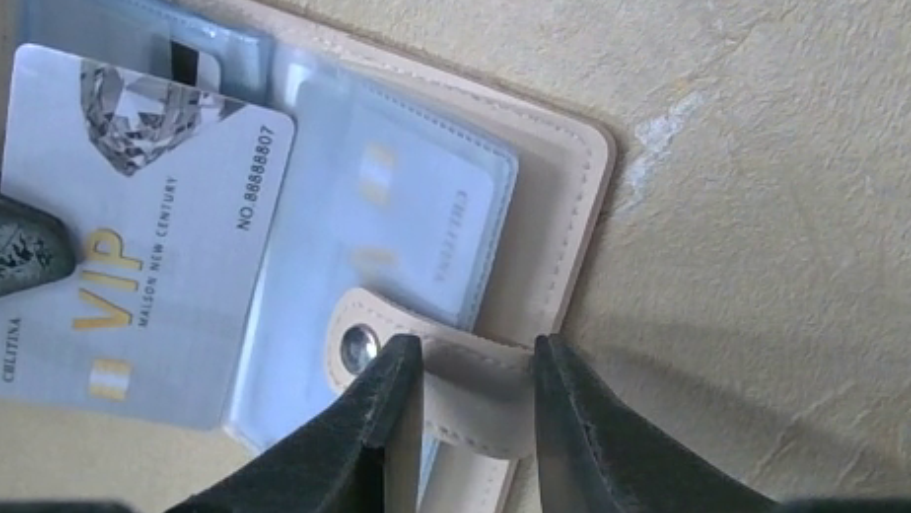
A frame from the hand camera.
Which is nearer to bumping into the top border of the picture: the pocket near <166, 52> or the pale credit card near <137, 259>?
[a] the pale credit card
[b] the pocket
b
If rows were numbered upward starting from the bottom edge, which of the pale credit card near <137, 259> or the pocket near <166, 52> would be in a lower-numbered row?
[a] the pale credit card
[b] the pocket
a
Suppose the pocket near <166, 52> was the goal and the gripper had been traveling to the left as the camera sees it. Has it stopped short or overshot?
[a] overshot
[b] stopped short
b
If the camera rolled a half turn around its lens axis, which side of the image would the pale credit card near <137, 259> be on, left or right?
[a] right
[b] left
a
